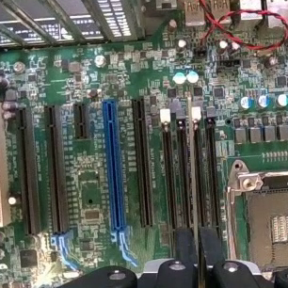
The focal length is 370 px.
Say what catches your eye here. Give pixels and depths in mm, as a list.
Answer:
- motherboard (87,188): 270 mm
- processor socket (281,228): 260 mm

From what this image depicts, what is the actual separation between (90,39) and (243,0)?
0.352 feet

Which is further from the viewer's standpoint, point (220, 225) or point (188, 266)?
point (220, 225)

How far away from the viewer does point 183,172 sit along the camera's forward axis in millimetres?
263

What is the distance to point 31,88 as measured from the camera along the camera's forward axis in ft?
0.892

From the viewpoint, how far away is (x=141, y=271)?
0.267 metres

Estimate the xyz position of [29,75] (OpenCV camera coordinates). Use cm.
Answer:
(-8.2, -4.9, 27.2)

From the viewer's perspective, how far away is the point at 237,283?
0.101m

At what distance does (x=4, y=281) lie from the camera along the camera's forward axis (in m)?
0.274

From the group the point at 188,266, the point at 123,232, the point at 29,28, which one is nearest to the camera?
the point at 188,266

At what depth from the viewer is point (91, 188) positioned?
0.270m

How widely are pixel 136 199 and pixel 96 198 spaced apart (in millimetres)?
29

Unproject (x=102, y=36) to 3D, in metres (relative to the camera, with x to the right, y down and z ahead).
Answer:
(-0.029, -0.074, 0.255)

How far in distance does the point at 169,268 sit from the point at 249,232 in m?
0.168

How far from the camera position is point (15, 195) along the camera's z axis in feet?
0.880

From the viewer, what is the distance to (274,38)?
0.857 ft

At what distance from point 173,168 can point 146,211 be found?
35 mm

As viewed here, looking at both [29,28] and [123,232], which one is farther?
[123,232]
